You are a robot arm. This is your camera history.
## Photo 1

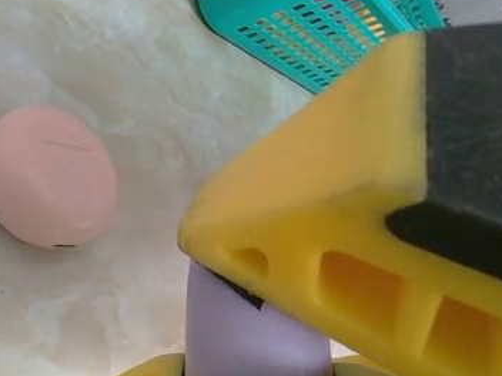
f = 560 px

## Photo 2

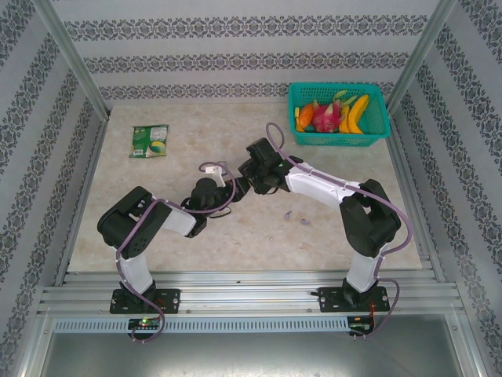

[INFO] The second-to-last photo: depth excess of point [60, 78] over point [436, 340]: 6.8 inches
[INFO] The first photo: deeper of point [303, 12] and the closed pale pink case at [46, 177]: point [303, 12]
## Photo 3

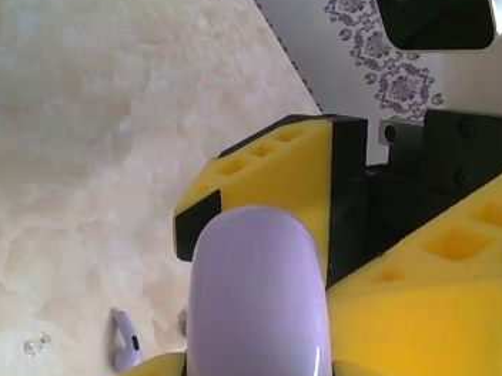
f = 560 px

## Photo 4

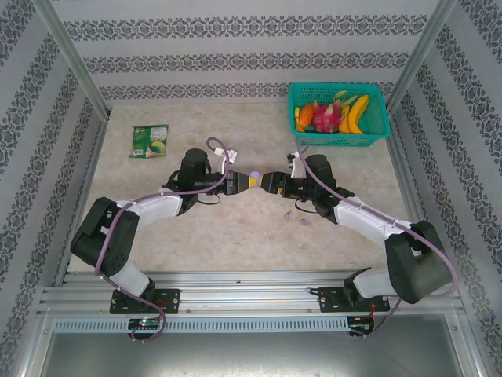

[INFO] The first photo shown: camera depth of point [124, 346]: 7.9 inches
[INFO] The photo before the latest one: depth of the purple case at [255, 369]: 2.8 inches
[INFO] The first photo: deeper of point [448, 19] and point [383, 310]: point [448, 19]
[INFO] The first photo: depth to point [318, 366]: 2.8 inches
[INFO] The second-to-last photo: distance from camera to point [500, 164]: 6.1 inches
